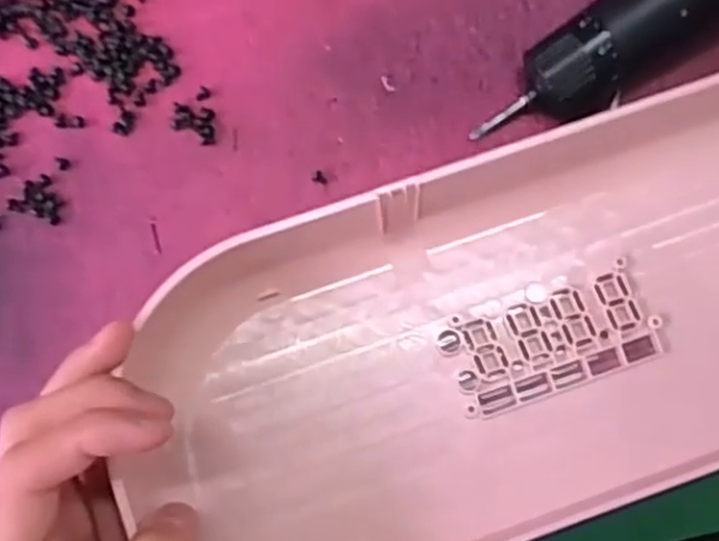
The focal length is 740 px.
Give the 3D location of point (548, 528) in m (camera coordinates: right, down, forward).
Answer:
(0.074, 0.100, 0.274)

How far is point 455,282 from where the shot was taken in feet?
1.00

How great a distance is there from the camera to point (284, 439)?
0.29 m

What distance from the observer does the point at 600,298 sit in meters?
0.30

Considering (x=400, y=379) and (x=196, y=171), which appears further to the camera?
(x=196, y=171)

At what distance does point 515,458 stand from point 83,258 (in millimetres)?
193

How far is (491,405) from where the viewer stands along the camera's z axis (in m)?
0.29

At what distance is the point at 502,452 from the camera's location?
11.23 inches

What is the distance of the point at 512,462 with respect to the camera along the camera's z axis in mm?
283

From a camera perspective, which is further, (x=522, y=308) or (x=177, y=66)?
(x=177, y=66)

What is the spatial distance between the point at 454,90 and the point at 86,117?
0.16 m

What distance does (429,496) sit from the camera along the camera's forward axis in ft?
0.92

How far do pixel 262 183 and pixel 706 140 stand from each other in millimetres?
190

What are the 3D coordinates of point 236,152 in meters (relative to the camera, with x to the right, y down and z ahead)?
(-0.050, -0.048, 0.325)

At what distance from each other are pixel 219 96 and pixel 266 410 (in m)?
0.14

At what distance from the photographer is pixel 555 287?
0.984 ft

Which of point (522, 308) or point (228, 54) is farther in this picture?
point (228, 54)

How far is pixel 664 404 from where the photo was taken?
286 millimetres

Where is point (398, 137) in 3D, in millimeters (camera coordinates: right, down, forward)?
(18, -55, 324)

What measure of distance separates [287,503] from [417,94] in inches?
7.04

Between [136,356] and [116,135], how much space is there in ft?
0.33
